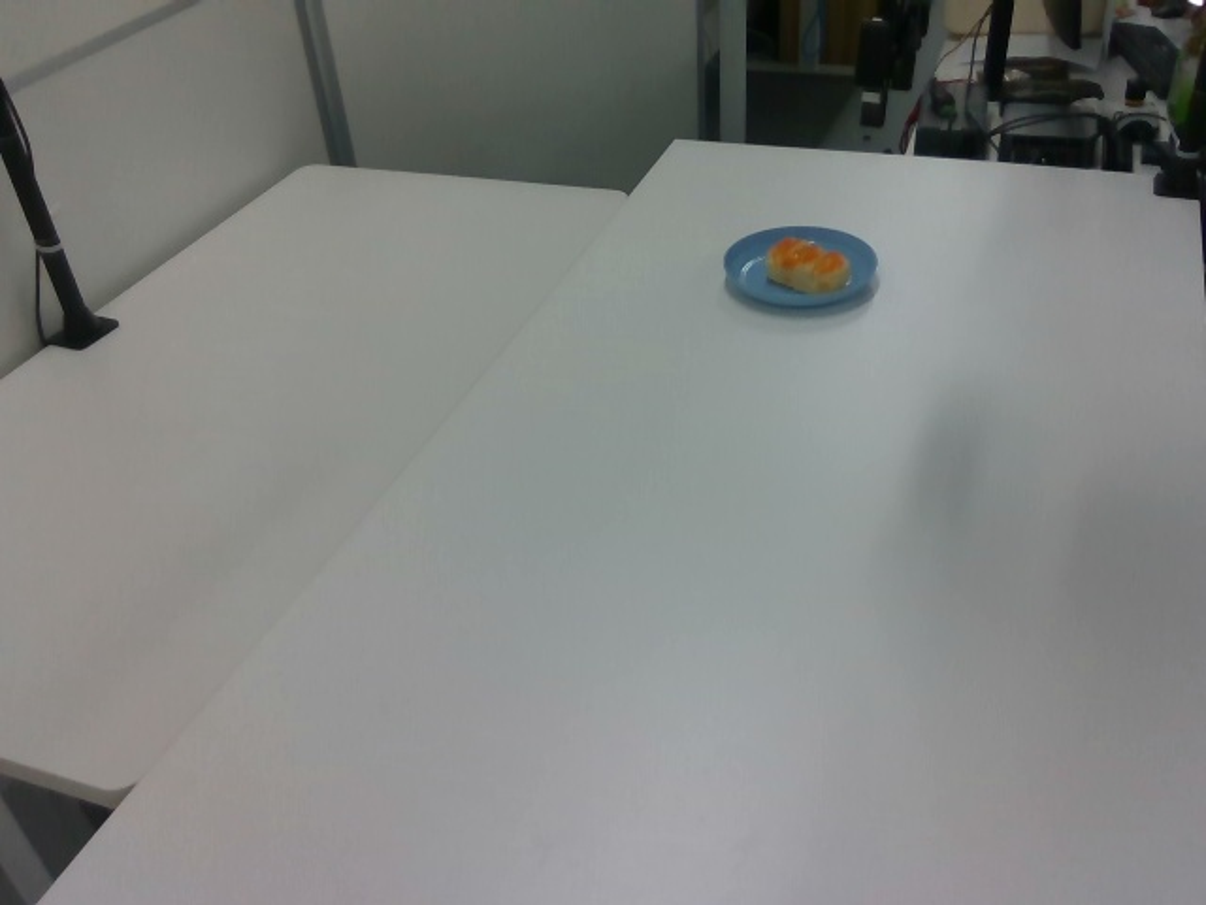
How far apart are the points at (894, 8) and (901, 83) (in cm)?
12.9
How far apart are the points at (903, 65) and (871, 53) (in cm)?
12.6
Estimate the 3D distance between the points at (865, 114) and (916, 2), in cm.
11.2
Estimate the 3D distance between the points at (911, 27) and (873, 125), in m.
0.090
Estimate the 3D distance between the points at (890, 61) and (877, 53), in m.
0.032
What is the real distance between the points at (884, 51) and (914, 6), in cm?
8.3
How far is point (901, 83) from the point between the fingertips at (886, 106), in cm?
4.4
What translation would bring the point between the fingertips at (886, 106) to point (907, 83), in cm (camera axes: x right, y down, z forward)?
2.6, -2.9, 2.2
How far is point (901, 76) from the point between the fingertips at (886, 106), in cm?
4.6
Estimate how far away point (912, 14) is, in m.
1.055
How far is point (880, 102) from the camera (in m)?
1.060
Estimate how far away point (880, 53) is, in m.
1.011
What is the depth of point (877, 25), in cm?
100.2
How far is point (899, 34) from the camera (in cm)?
103.8
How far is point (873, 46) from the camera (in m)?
1.015
